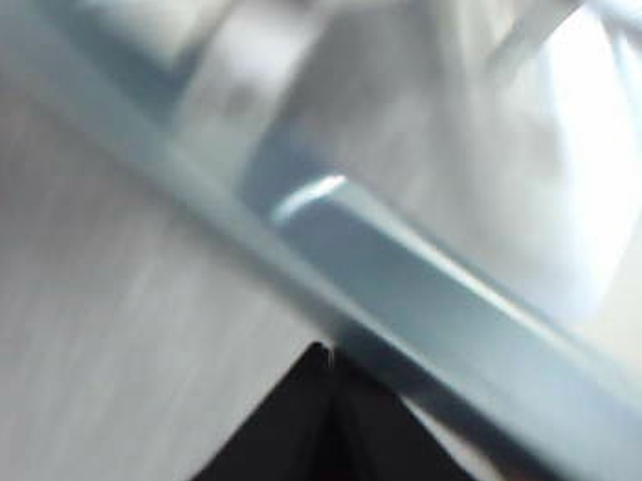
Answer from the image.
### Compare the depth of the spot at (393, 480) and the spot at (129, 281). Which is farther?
spot at (129, 281)

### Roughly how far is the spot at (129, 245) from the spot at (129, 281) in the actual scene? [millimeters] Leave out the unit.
10

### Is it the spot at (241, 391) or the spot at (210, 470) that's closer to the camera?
spot at (210, 470)

